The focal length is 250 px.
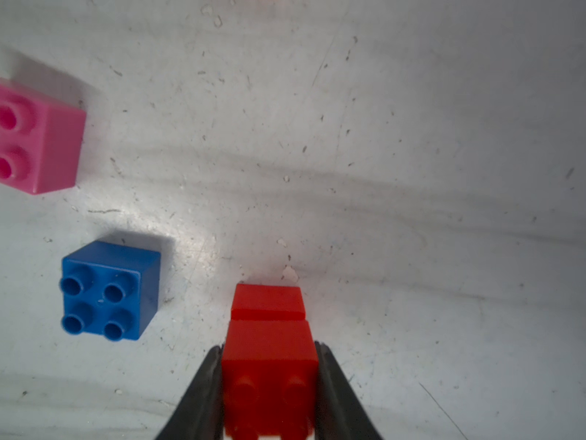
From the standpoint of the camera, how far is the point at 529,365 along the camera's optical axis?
14.3 centimetres

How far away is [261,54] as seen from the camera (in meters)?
0.096

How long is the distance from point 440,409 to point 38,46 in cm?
24.8

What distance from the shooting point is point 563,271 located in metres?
0.132

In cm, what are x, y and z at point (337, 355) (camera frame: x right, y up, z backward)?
(2.3, -6.5, -13.1)

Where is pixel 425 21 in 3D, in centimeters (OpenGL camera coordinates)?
(5.0, 7.2, -10.0)

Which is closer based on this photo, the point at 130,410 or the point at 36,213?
the point at 36,213

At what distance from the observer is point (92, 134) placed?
95 millimetres

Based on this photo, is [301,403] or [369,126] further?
[369,126]

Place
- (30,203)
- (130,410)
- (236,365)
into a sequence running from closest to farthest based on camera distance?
(236,365)
(30,203)
(130,410)

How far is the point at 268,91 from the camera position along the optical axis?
0.099 meters

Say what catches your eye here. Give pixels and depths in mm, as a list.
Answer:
- red lego (267, 300): 105 mm
- blue brick (110, 289): 91 mm

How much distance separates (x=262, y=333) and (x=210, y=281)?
4.1cm

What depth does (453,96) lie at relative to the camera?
0.108 m

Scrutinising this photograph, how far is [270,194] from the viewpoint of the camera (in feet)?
0.357

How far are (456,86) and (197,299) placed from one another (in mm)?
143

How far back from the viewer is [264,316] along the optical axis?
3.84 inches

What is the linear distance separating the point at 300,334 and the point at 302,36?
0.104m
